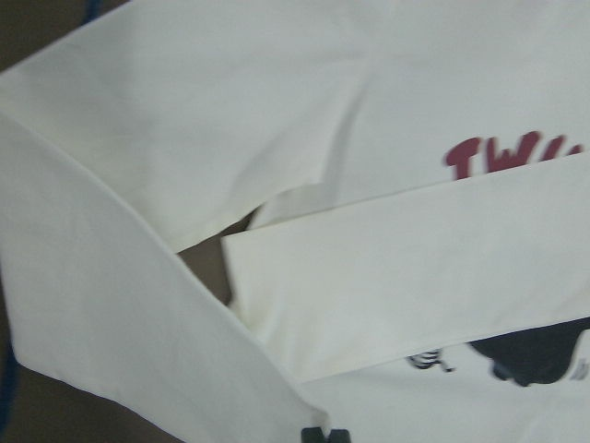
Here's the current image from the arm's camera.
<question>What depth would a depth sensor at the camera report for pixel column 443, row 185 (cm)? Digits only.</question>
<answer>33.4</answer>
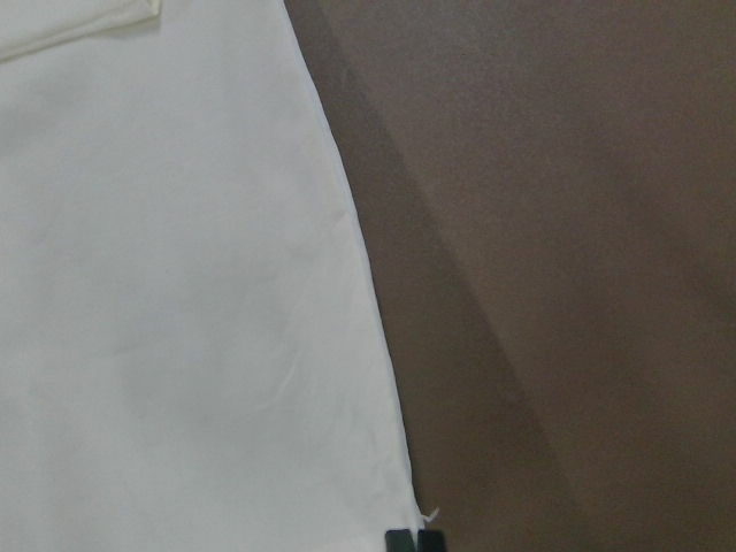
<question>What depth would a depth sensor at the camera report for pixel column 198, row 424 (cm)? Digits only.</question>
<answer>20.5</answer>
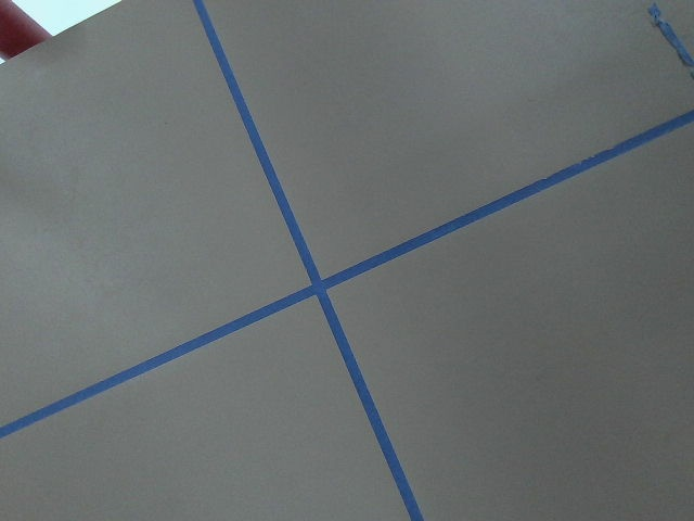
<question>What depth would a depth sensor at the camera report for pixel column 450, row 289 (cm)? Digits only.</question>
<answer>46.2</answer>
